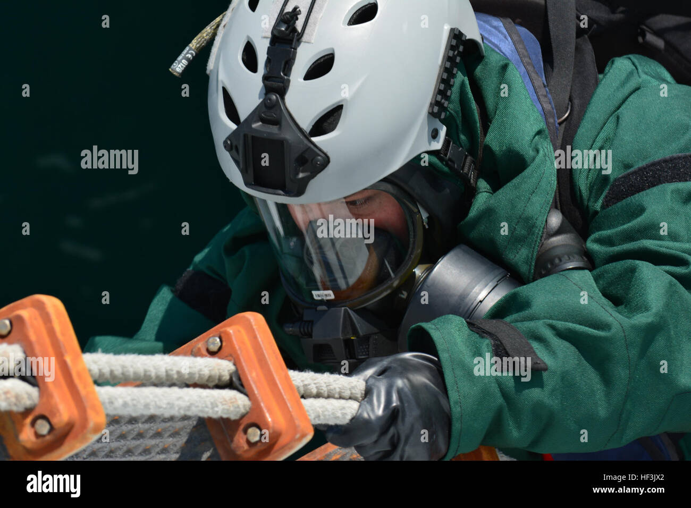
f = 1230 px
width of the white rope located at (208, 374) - 0.019 meters
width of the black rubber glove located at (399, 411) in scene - 0.106 meters
